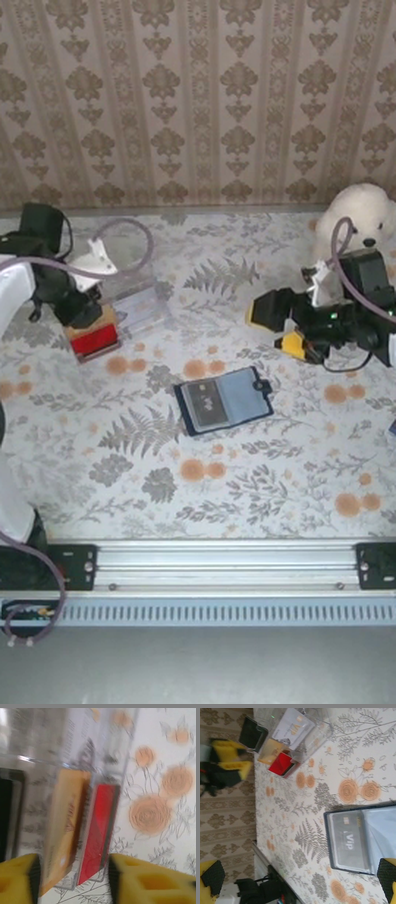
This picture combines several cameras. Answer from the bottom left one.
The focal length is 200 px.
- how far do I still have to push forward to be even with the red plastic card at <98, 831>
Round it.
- Approx. 3 inches.
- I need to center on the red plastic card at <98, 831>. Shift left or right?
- Easy: right.
